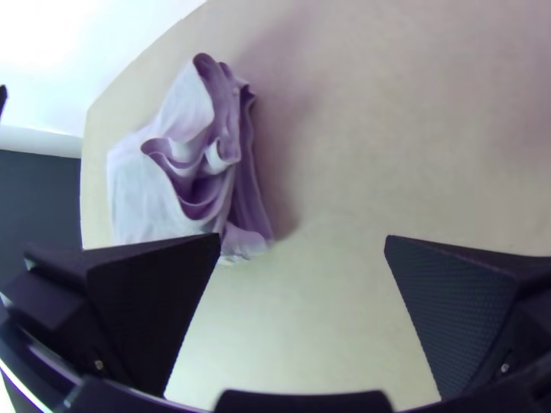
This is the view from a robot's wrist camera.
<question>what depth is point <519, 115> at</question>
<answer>Estimated at 108 millimetres.</answer>
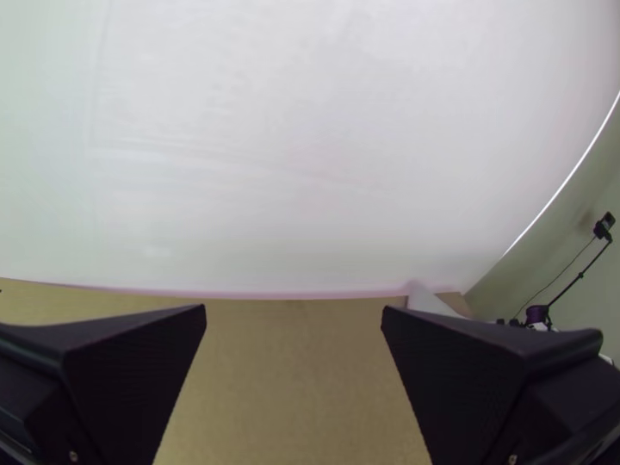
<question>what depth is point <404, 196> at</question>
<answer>Estimated at 509 millimetres.</answer>
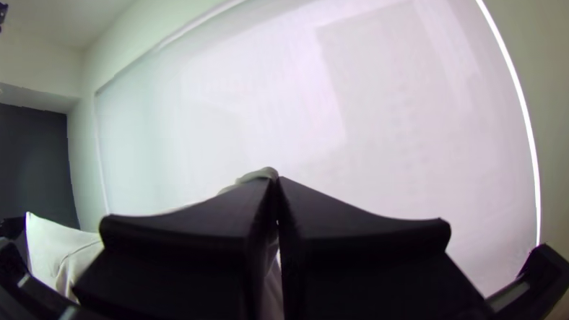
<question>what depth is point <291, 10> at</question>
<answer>Estimated at 727 millimetres.</answer>
